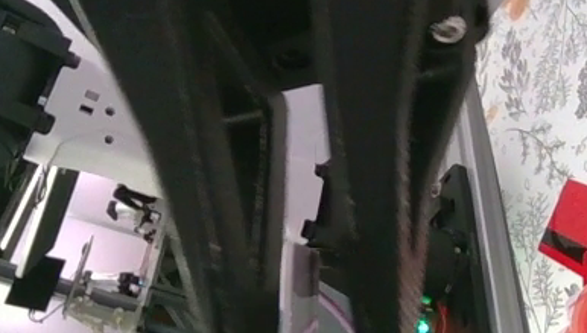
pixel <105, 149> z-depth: 40.4 cm
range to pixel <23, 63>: 39.3 cm
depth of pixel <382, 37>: 9.1 cm
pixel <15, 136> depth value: 38.8 cm
